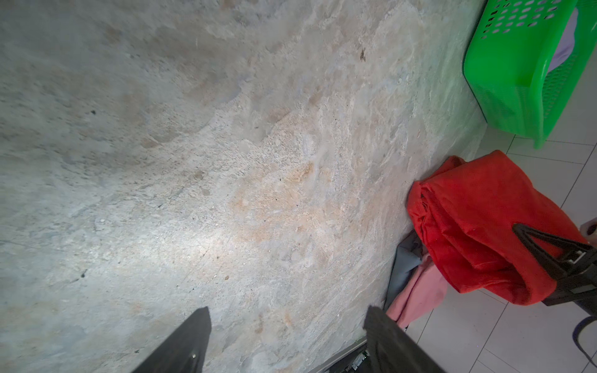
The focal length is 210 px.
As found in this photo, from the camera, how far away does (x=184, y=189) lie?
0.144 m

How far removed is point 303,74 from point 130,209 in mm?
154

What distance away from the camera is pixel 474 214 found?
0.333 metres

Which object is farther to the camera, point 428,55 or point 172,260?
point 428,55

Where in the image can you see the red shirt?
[478,226]

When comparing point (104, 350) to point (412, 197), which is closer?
point (104, 350)

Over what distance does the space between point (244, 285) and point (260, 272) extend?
19 millimetres

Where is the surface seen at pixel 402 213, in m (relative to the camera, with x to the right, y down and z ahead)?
(0.198, 0.030, 0.370)

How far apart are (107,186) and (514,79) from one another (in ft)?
1.495

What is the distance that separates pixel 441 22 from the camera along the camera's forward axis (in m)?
0.255

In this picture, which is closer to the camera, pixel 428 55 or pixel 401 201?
pixel 428 55

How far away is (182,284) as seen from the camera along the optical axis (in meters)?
0.166

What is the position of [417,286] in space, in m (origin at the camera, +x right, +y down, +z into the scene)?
(0.235, 0.157, 0.387)

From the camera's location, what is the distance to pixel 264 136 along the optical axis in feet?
0.547

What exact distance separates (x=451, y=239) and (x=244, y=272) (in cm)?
34.6

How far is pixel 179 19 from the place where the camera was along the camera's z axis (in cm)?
11.5

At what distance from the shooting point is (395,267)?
1.347 feet

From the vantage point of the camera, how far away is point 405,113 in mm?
275
